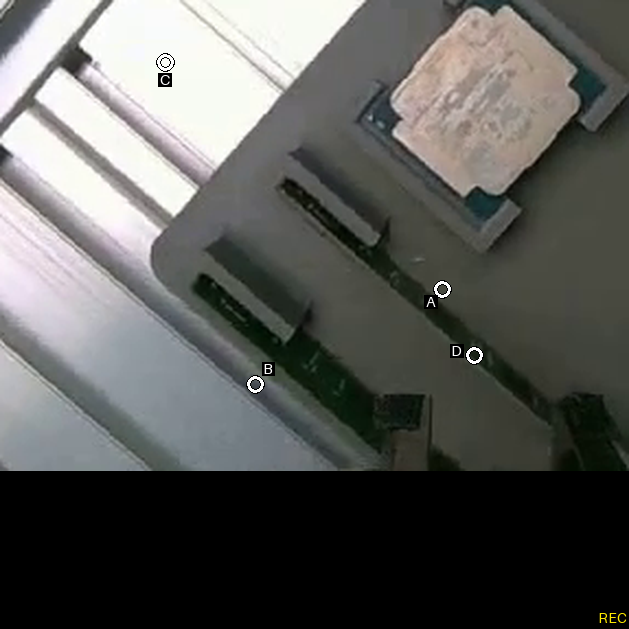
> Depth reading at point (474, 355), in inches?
9.9 in
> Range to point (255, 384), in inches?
11.2 in
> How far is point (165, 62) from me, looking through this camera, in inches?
10.7 in
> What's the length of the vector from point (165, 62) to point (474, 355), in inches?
5.1 in
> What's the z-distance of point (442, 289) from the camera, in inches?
10.1 in
